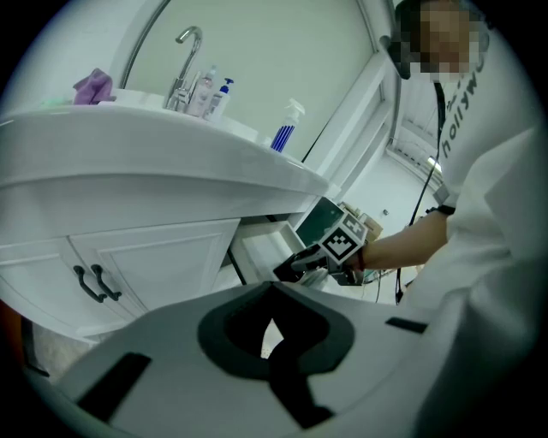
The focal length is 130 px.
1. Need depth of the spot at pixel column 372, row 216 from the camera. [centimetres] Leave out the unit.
321.7
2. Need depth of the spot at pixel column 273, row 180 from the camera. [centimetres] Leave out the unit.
18.4
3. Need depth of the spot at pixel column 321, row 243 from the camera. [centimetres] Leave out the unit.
24.8
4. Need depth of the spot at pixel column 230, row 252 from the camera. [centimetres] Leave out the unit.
34.2
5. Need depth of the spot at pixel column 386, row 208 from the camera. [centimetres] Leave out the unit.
295.5
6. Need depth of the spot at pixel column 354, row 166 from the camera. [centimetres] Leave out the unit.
183.8
